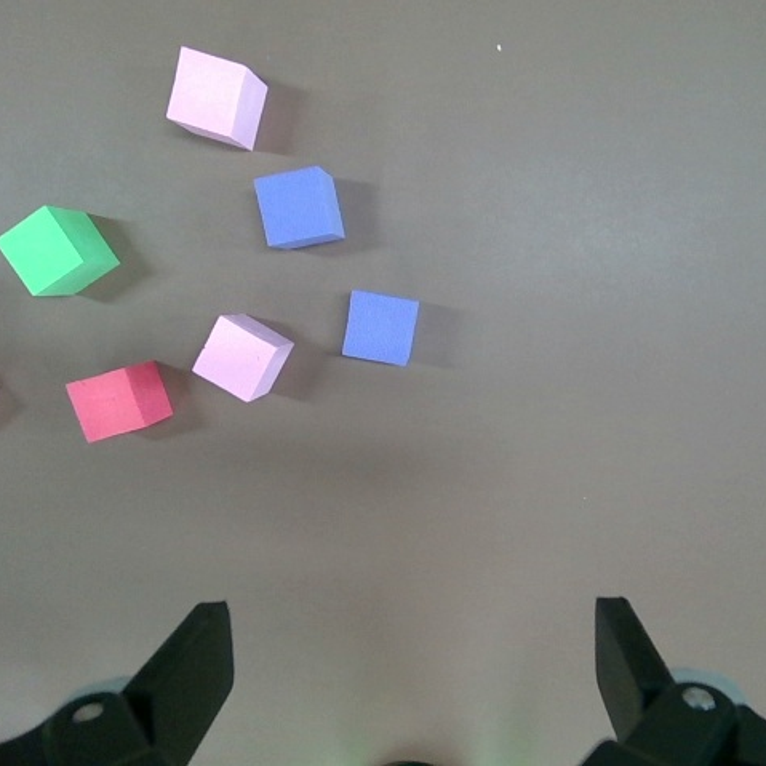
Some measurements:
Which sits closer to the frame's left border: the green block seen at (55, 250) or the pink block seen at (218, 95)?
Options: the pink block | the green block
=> the green block
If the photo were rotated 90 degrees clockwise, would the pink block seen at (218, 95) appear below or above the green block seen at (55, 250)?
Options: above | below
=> below
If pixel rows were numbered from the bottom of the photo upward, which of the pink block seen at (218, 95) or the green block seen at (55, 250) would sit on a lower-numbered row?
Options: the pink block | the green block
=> the green block
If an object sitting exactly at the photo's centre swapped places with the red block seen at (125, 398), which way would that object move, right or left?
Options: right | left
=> left
